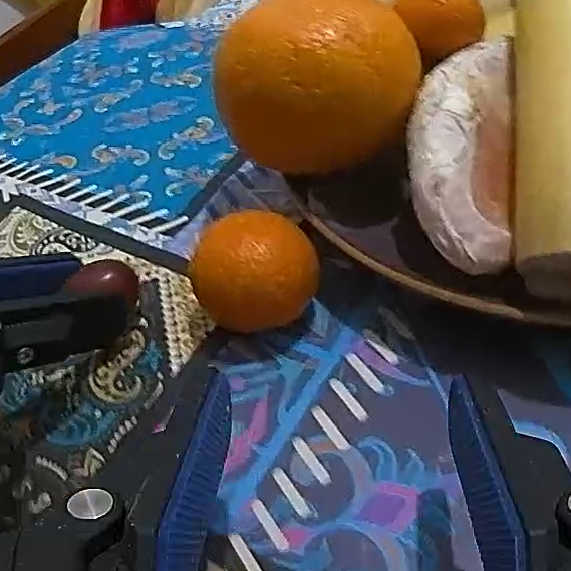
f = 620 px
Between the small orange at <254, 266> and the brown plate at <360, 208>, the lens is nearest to the small orange.
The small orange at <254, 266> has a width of 0.035 m.
